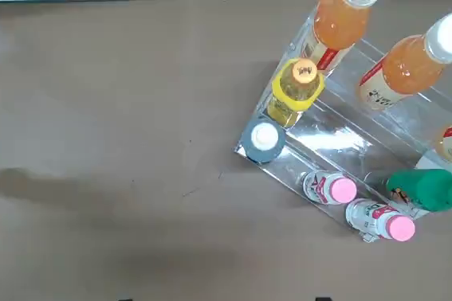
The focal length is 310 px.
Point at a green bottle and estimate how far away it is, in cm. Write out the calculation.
Pixel: (434, 190)
Opposite edges: (442, 170), (442, 210)
Size in pixels = 210 - 170 = 40 px
Actual size ≈ 5.8 cm
Distance = focal length × actual size / size in pixels = 310 × 5.8 / 40 = 45.0 cm
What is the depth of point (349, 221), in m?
0.65
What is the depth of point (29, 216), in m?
0.69
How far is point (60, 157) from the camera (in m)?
0.68
